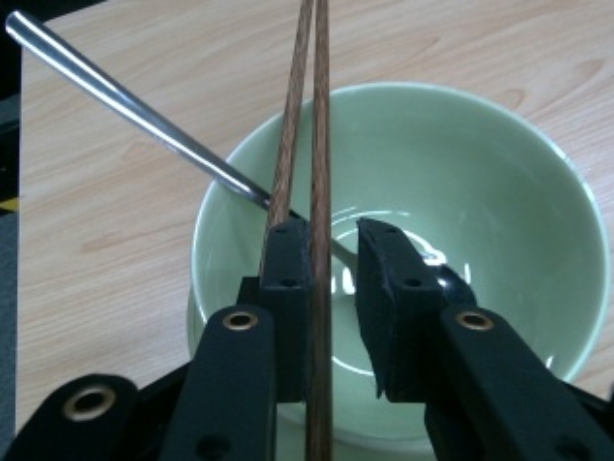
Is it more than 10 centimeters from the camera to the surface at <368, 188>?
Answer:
yep
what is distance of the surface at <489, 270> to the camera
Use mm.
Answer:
166
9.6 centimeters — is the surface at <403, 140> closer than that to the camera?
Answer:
nope
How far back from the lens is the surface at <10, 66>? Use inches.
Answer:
46.5
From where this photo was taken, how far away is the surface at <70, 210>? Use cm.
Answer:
23.6
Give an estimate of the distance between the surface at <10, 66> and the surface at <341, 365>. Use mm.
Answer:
1441
